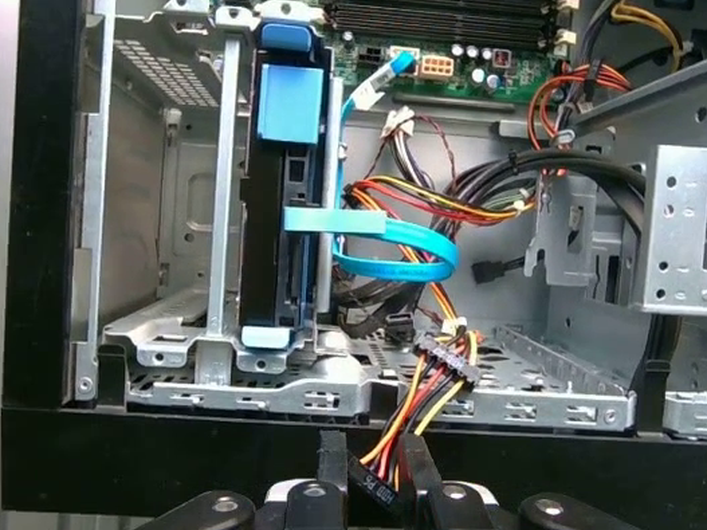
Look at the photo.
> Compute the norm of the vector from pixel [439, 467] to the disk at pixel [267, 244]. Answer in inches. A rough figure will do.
Approximately 4 in.
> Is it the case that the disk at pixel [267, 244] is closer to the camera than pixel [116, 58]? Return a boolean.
True
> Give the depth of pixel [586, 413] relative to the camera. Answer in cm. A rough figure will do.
Depth: 19 cm.
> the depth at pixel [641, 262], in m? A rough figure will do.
About 0.19 m.
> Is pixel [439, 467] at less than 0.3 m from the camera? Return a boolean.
True
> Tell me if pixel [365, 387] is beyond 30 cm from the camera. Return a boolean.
False
